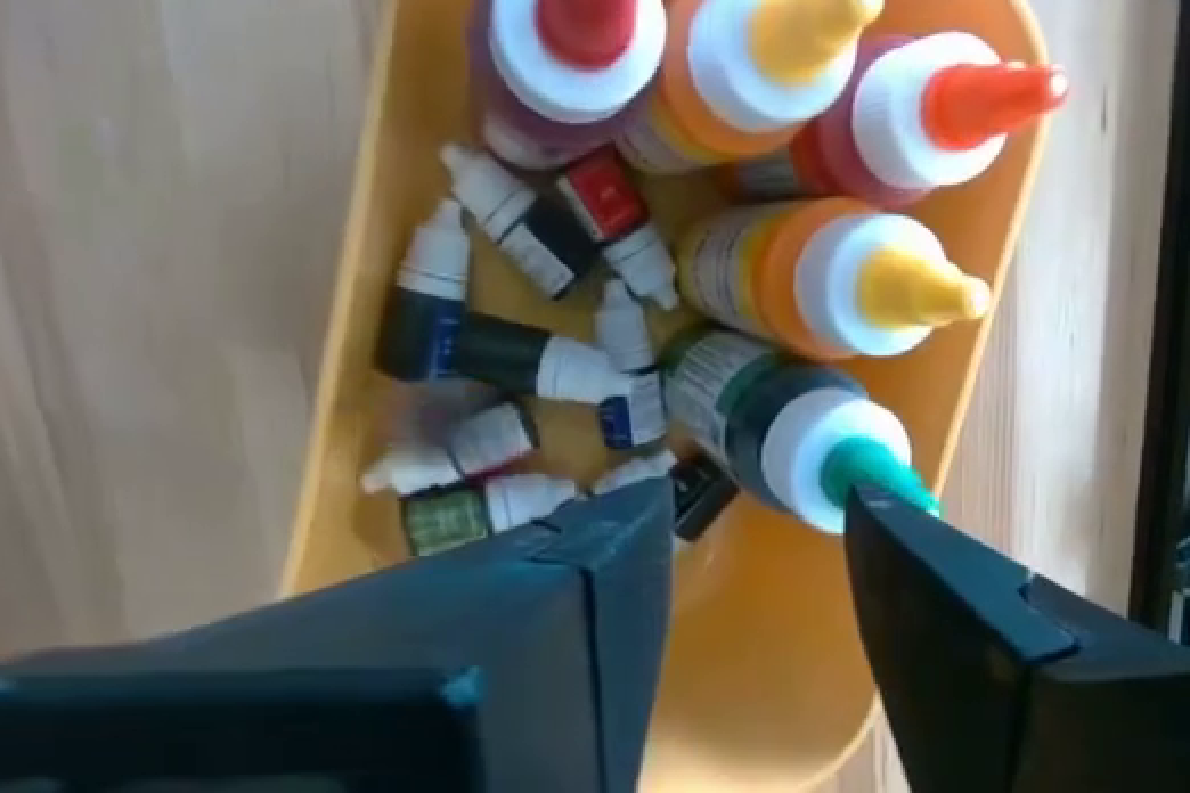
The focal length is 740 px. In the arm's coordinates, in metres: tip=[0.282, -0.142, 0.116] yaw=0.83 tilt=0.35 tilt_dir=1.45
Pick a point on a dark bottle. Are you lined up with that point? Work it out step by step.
Dark bottle: pixel (803, 438)
Where the gripper would land: (637, 402)
Gap right in the image ~ 0.017 m
Gap up in the image ~ 0.003 m
Image right, in the arm's axes = (cos(yaw), sin(yaw)) = (cos(0.83), sin(0.83)) = (0.675, 0.738)
Image up, in the arm's axes = (-sin(yaw), cos(yaw)) = (-0.738, 0.675)
Move = gap right * image right + gap up * image up = 0.017 * (0.675, 0.738) + 0.003 * (-0.738, 0.675) = (0.009, 0.015) m
Target = tip + move = (0.282, -0.142) + (0.009, 0.015) = (0.291, -0.127) m
Distance to move = sqrt(0.009**2 + 0.015**2) = 0.017 m
Lined up (within 0.02 m)? 0.017 < 0.02, so yes
